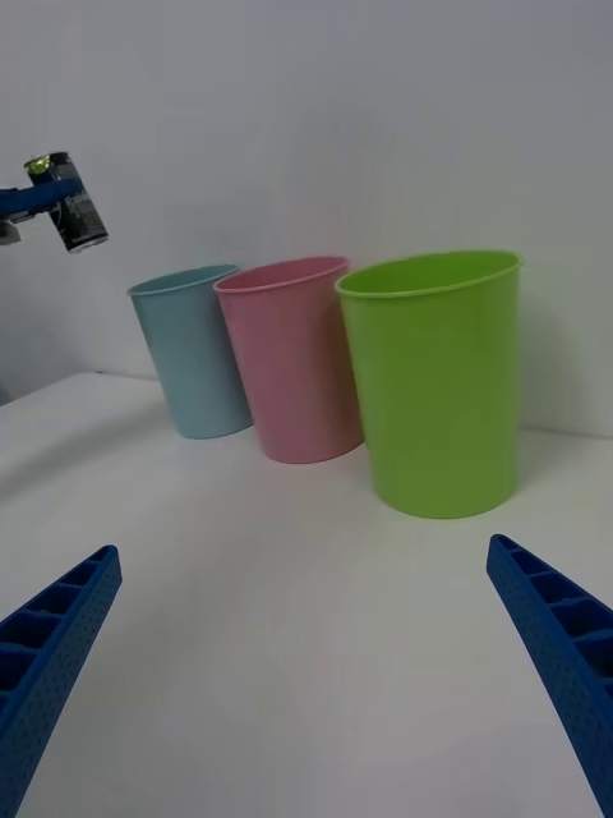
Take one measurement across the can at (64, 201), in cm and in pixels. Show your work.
True span ~ 4.3 cm
Endpoints: (49, 209), (85, 191)
Apparent span = sqrt((85 - 49)**2 + (209 - 191)**2) = 40 px
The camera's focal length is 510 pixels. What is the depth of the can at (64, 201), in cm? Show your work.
Distance from the camera = focal length * true span / apparent span = 510 * 4.3 / 40 = 54.8 cm
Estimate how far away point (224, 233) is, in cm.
70.4
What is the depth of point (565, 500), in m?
0.46
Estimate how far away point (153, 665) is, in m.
0.39
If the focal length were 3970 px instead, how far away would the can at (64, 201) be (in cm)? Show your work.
Distance from the camera = focal length * true span / apparent span = 3970 * 4.3 / 40 = 426.8 cm
